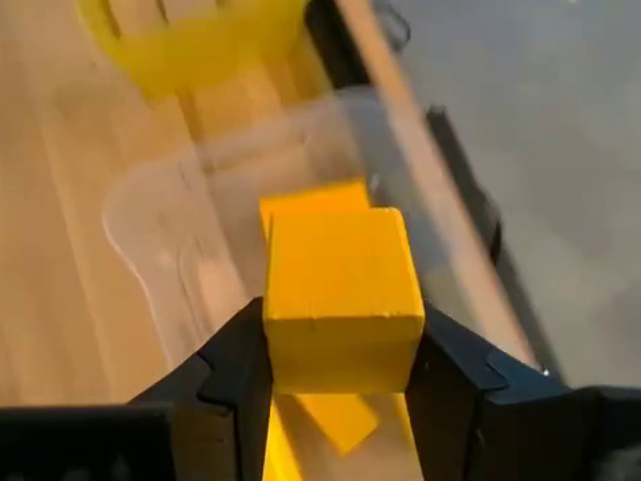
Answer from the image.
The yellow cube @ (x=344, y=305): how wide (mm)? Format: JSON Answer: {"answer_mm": 29}
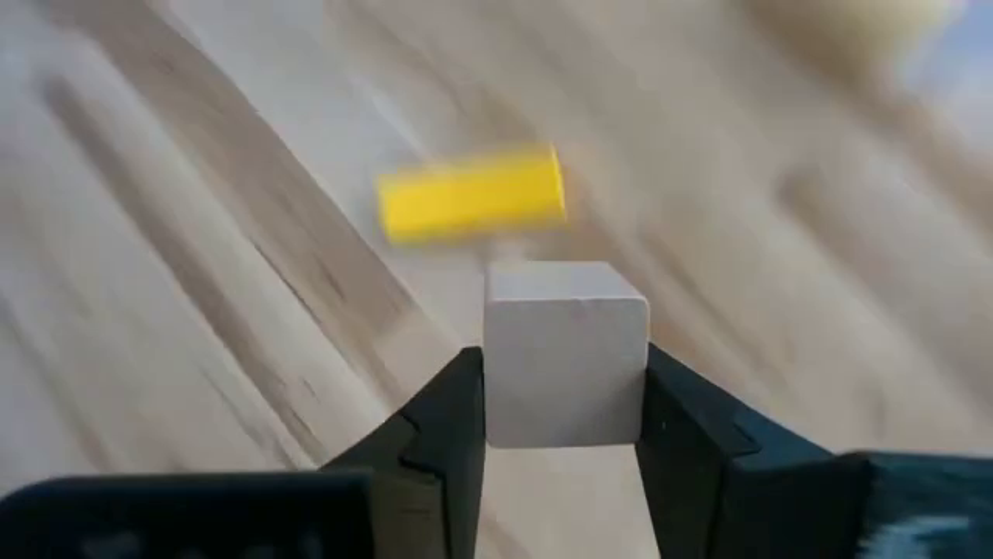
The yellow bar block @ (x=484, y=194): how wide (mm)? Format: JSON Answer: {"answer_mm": 29}
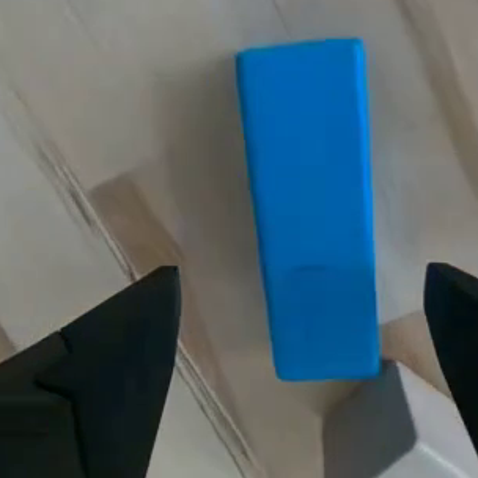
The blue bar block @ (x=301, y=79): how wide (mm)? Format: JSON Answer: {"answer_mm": 23}
